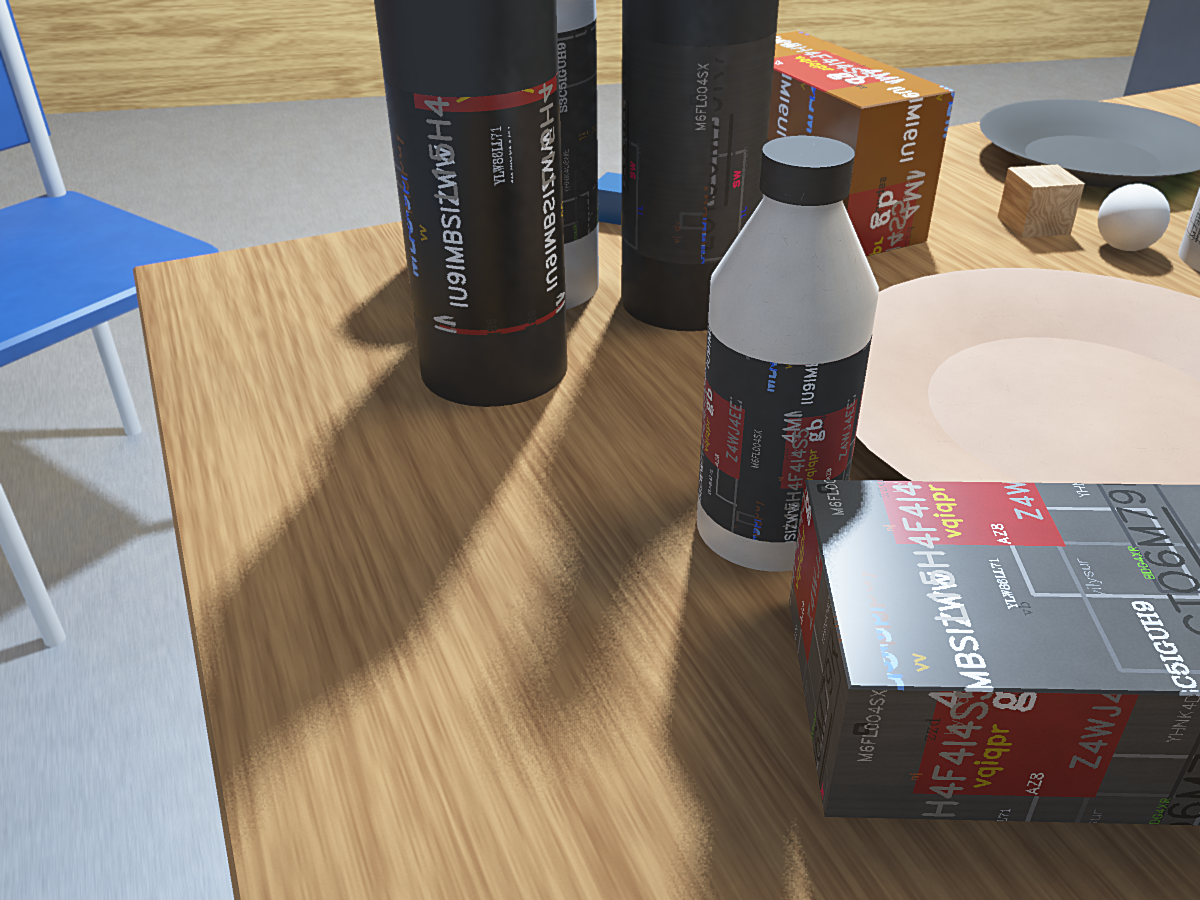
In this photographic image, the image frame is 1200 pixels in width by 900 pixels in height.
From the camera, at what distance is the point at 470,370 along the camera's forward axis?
1.642 ft

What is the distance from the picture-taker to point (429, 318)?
0.494 meters

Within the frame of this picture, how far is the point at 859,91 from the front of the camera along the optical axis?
608 mm

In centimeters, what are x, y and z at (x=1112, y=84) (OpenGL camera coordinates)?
(177.9, 126.9, -363.2)

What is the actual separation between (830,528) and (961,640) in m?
0.058

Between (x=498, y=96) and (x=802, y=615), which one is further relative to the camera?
(x=498, y=96)

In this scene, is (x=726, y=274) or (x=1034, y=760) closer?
(x=1034, y=760)

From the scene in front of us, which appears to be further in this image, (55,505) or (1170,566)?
(55,505)

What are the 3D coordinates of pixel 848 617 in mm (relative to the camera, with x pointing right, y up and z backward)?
(73, -49, -309)

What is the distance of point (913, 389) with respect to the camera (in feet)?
1.671

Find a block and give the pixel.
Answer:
(1040, 201)

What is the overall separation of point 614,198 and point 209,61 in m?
3.256

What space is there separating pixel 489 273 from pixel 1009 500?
0.242m

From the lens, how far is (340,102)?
139.46 inches

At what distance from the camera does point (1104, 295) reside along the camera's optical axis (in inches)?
22.43

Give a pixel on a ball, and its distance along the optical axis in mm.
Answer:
(1133, 217), 624 mm

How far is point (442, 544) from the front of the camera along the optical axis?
42.8 centimetres

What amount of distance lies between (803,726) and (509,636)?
11.0 cm

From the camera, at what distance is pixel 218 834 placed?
1.244 m
